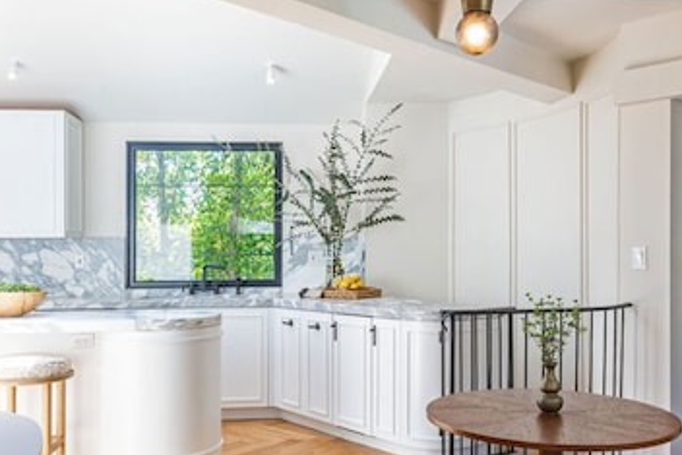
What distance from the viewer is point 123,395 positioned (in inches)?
129

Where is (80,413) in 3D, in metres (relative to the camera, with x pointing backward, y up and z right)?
(-3.38, -0.99, -1.38)

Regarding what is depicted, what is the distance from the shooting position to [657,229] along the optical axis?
336 cm

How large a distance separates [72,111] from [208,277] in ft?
5.27

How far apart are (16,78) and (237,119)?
155 cm

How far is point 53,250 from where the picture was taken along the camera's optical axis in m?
4.98

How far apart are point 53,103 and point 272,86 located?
1624 mm

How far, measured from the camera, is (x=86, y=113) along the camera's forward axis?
501cm

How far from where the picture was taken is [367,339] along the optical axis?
3968mm

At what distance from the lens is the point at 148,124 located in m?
5.15

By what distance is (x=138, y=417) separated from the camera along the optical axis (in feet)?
10.7

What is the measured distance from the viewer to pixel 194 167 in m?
5.18

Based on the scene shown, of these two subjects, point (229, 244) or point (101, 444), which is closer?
point (101, 444)

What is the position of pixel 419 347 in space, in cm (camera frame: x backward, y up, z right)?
(-365, -70, 46)

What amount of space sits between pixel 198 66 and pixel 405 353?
2.46 m

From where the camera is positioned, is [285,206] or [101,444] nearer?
[101,444]

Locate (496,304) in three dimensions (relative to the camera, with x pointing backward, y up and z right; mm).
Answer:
(-4485, -555, 1109)

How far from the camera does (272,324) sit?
4.70m

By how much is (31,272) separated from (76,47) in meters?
1.76

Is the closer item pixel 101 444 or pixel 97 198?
pixel 101 444

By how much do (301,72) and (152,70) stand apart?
104cm
